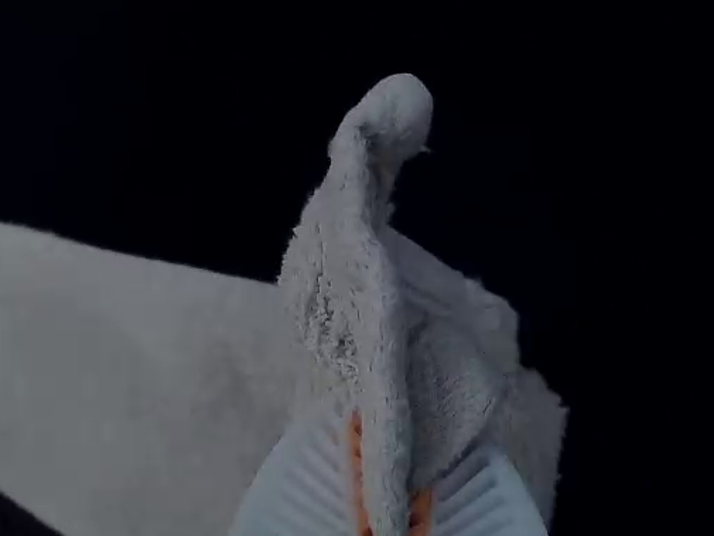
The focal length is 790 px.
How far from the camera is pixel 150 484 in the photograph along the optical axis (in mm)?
236

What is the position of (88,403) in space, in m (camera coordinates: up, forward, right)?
(-0.048, 0.258, -0.095)

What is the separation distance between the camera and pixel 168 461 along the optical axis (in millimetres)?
237

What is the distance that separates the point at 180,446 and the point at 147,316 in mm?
50

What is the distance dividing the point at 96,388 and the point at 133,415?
2.1 centimetres

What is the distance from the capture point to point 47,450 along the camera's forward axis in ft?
0.841

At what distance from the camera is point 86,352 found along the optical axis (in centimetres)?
26.8

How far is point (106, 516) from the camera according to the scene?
0.237m

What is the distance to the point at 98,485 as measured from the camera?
0.243 meters

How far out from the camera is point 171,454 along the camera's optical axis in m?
0.238

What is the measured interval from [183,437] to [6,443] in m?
0.085

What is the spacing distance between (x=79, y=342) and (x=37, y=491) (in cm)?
5.9

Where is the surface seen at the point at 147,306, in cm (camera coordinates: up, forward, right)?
(-1.3, 26.6, -7.4)

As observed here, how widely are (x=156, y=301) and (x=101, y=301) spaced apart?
1.03 inches

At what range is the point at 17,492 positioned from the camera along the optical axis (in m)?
0.254

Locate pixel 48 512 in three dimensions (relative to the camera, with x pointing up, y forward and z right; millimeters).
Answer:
(-87, 245, -111)

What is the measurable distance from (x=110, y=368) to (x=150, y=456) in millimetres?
38

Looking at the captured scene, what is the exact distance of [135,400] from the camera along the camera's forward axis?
25.2cm
